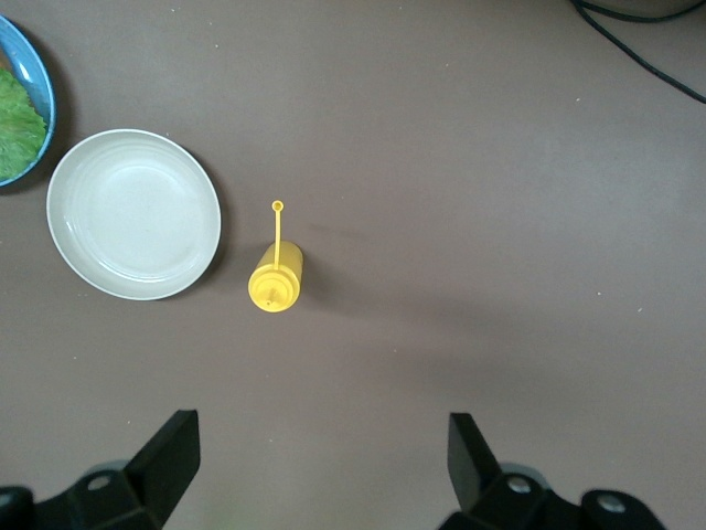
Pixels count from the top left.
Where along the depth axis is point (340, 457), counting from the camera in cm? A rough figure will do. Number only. 60
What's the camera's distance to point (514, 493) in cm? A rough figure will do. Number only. 10
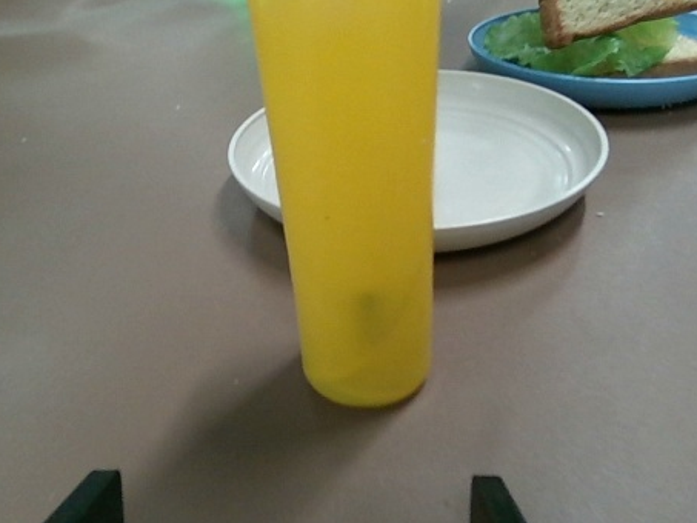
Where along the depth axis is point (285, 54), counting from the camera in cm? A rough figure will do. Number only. 14
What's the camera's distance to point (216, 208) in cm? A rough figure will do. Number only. 32
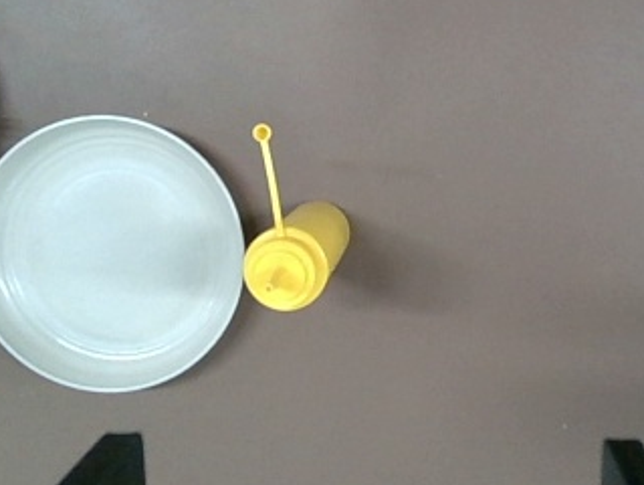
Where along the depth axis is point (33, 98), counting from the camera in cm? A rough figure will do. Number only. 59
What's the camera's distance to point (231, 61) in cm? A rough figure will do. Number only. 57
